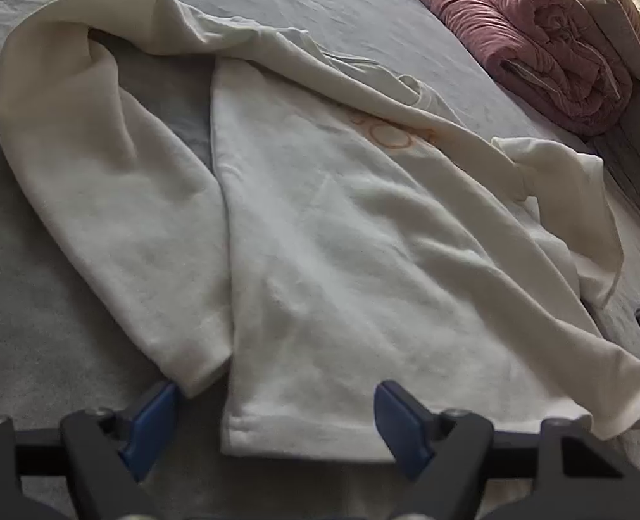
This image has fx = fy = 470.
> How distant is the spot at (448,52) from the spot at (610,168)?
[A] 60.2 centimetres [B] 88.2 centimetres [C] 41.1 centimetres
[A] 60.2 centimetres
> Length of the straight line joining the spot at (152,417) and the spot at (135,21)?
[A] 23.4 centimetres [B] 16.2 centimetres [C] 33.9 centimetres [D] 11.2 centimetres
[A] 23.4 centimetres
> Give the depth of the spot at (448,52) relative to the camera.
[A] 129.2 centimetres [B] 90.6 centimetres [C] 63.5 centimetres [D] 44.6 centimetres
[B] 90.6 centimetres
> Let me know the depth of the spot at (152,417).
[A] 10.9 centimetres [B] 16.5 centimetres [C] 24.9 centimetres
[A] 10.9 centimetres
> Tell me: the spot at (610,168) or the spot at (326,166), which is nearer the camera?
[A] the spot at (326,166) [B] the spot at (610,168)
[A] the spot at (326,166)
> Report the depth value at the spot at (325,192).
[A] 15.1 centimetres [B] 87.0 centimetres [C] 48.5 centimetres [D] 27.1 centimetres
[D] 27.1 centimetres
